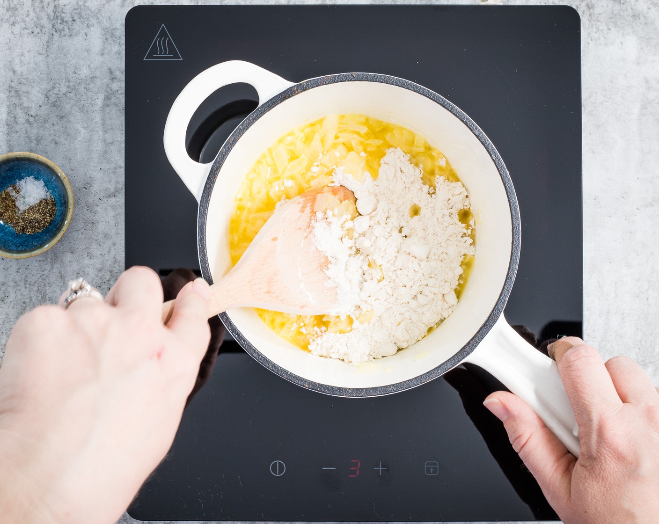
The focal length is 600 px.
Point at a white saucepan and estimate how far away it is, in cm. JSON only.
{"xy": [487, 202], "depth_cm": 36.0}
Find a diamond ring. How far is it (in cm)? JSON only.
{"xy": [80, 292], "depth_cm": 27.1}
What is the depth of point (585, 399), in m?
0.324
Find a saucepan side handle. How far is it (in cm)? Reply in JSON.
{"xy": [196, 98], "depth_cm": 33.8}
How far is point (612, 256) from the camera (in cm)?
42.6
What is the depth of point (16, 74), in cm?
43.7
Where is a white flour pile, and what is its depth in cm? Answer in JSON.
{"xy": [392, 259], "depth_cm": 37.0}
